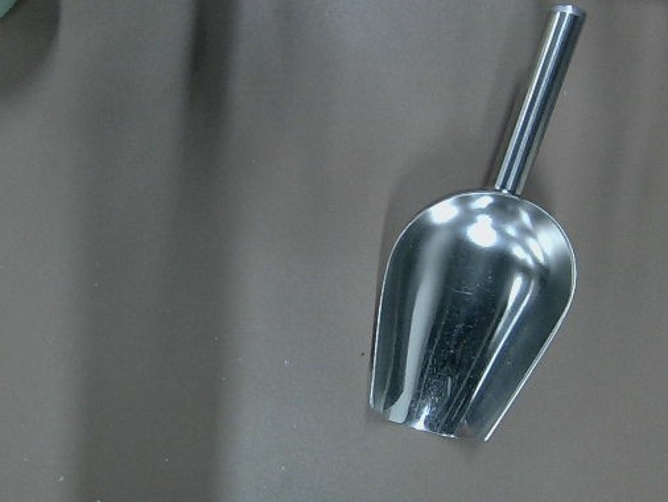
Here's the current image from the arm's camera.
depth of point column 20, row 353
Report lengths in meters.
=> 0.357 m.
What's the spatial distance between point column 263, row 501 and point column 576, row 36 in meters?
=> 0.309 m.
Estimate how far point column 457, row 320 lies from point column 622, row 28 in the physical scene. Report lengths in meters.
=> 0.193 m.
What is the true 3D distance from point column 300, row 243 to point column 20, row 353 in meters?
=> 0.180 m.
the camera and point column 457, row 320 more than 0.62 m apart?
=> No.
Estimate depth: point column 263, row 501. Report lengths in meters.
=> 0.368 m.
